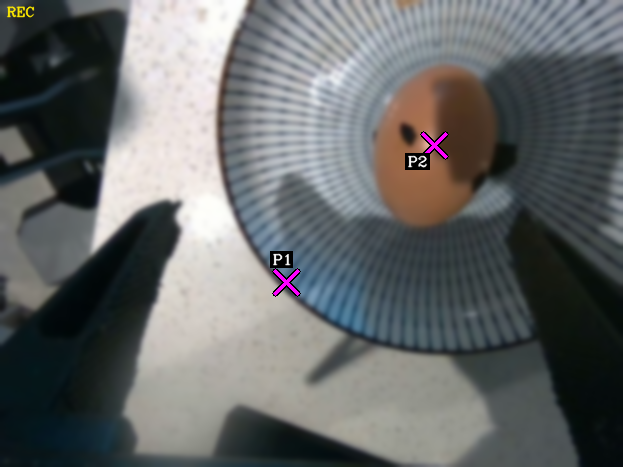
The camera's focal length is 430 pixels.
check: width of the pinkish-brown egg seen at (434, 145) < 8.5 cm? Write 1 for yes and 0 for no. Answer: 1
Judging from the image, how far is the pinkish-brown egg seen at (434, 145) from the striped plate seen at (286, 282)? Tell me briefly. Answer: I get 8.6 cm.
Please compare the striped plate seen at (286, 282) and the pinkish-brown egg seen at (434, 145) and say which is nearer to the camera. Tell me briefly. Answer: The pinkish-brown egg sits closer.
